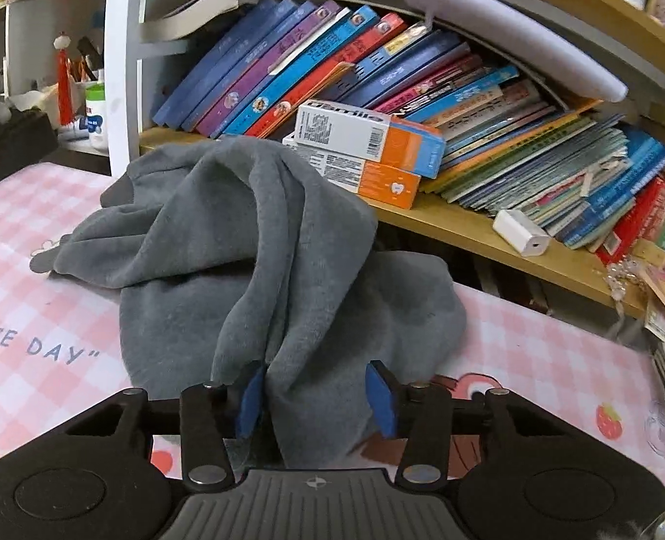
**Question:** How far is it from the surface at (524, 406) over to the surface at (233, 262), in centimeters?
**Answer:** It's about 19.7 centimeters.

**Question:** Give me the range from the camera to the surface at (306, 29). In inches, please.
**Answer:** That's 13.1 inches.

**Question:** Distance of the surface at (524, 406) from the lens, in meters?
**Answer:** 0.077 meters.

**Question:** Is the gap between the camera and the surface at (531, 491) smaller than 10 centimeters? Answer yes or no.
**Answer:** Yes

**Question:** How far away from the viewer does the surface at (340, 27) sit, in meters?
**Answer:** Depth: 0.325 meters.

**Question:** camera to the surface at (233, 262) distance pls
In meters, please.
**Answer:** About 0.234 meters from the camera.

